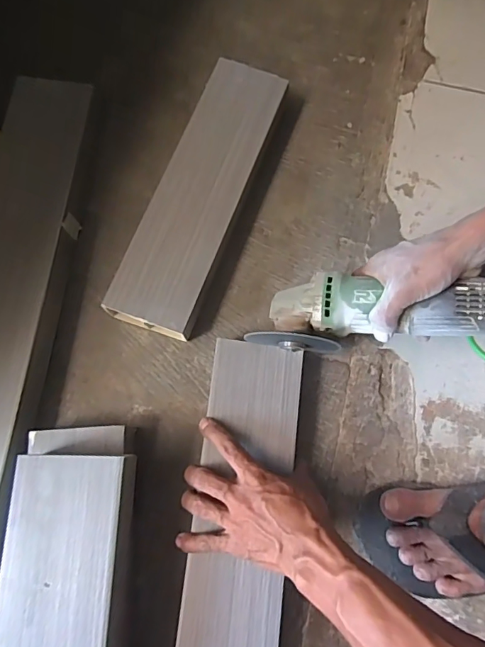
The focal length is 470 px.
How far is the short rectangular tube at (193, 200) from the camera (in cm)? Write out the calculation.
Endpoints: (244, 63), (140, 327)
True size: about 36.6 cm
Size in pixels = sqrt((244 - 140)^2 + (327 - 63)^2) = 284 px
Distance from the camera = focal length * true size / size in pixels = 470 * 36.6 / 284 = 60.6 cm
